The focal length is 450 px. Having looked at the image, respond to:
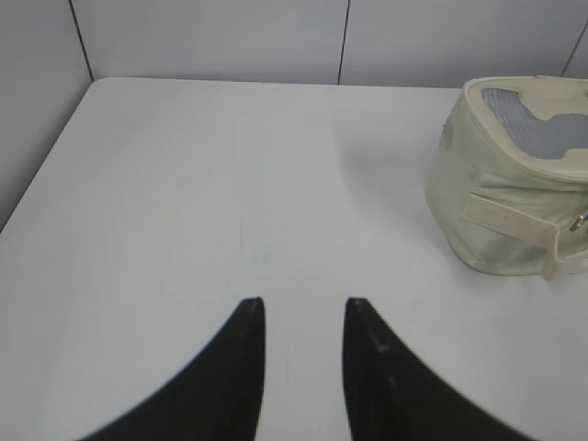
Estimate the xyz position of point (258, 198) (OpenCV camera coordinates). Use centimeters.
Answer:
(-4.1, -0.8, 52.3)

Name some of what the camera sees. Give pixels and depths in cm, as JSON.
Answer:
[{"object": "bag", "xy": [510, 175], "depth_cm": 36.3}]

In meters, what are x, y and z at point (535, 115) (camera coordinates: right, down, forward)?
(0.221, -0.083, 0.417)

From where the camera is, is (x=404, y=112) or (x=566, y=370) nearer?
(x=566, y=370)

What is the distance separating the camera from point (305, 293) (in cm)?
42.8

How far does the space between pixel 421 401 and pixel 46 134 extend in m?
0.630

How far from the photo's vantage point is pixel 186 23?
0.665 meters

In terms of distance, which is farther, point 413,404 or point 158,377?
point 158,377

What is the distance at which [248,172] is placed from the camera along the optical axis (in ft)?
1.831

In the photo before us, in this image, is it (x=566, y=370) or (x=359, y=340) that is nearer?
(x=359, y=340)

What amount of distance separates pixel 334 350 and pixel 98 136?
422 millimetres

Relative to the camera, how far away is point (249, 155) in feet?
1.913

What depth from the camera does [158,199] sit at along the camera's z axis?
51.5 centimetres

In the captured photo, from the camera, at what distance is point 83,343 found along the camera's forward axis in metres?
0.383

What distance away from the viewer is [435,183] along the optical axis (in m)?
0.503

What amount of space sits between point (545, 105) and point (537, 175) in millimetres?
121

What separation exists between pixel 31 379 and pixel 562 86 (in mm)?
538

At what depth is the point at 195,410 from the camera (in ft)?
0.228
